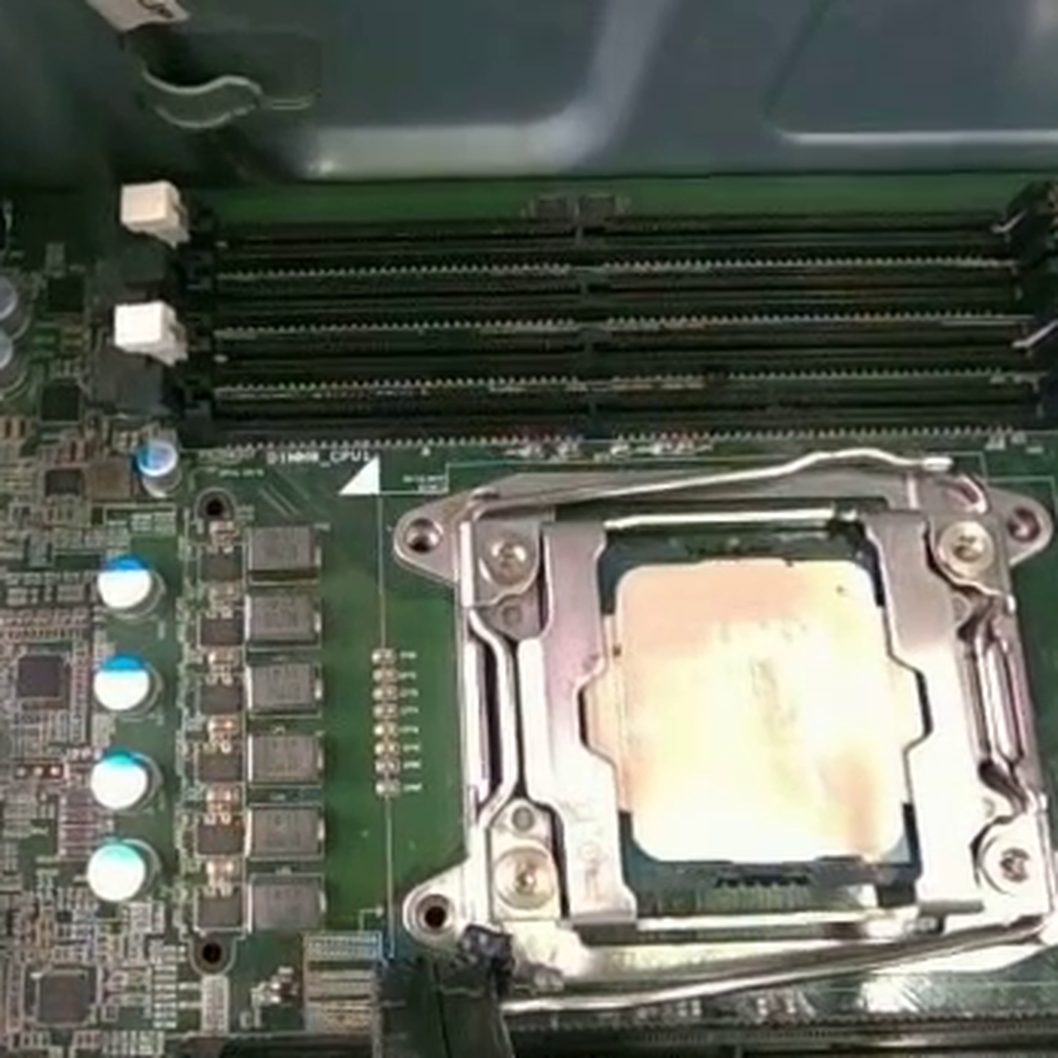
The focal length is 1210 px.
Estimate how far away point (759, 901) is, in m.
0.173
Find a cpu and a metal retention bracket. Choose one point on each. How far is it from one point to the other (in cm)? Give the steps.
Cpu: pixel (756, 704), depth ~ 17.2 cm
Metal retention bracket: pixel (510, 704), depth ~ 17.5 cm
Difference across the image ~ 3.5 cm
Depth difference = 17.5 - 17.2 = 0.3 cm
Distance = sqrt(difference across the image**2 + depth difference**2) = sqrt(3.5**2 + 0.3**2) = 3.5 cm
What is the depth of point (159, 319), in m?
0.176
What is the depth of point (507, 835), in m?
0.170
